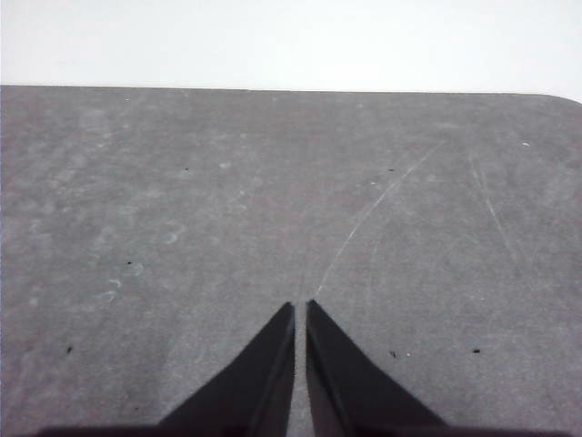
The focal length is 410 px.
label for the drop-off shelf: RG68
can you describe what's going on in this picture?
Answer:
a mostly bare grey surface fills the view, with a few pale scratches and small dark marks on it. two black gripper fingers poke in from the bottom, and the background beyond the far edge is plain white.
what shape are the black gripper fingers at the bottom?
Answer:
long and tapered
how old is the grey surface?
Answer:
i can't tell its age from a photo.
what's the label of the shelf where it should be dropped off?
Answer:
the drop-off shelf's label is RG68.
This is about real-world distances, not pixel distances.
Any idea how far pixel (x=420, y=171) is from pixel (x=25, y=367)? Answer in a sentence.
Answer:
The direct distance between pixel (x=420, y=171) and pixel (x=25, y=367) works out to 0.403 m.
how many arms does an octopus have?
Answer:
eight arms
